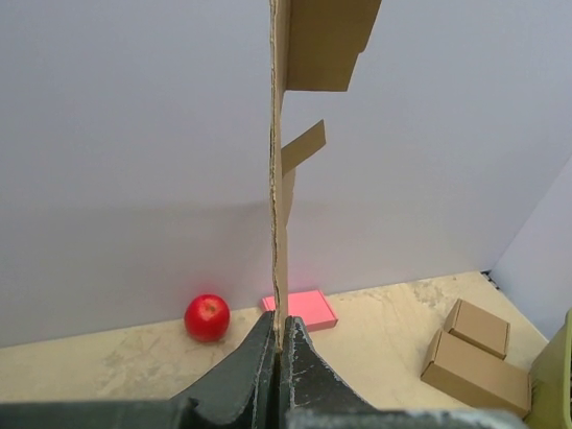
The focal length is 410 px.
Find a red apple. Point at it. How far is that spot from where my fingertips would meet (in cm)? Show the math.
Where the fingertips would meet: pixel (282, 321), depth ≈ 14.8 cm
Red apple: pixel (207, 316), depth ≈ 66.3 cm
Forward = object depth - fingertip depth = 66.3 - 14.8 = 51.5 cm
Right of the fingertips ≈ -15.2 cm
Down from the fingertips ≈ 7.8 cm
Total distance = sqrt(forward^2 + right^2 + down^2) = sqrt(51.5^2 + (-15.2)^2 + 7.8^2) = 54.3 cm
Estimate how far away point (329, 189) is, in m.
0.670
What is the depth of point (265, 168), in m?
0.594
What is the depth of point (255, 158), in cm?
57.7
